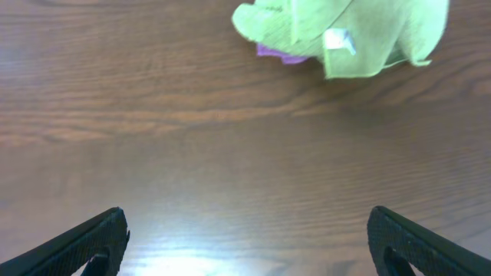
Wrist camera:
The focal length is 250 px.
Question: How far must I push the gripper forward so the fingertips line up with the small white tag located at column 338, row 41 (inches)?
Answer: Roughly 9.1 in

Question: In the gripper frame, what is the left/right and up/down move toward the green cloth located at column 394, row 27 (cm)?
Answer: 16.5 cm to the right, then 6.8 cm up

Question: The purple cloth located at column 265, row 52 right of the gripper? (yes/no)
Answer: Yes

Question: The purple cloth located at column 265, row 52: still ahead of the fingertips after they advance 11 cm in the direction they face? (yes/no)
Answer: Yes

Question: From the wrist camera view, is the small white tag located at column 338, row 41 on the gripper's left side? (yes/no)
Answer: No

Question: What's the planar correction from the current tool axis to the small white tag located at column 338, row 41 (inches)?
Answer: 4.2 in to the right, then 2.1 in up

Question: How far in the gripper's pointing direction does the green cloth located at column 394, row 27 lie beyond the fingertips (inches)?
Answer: Roughly 8.9 in

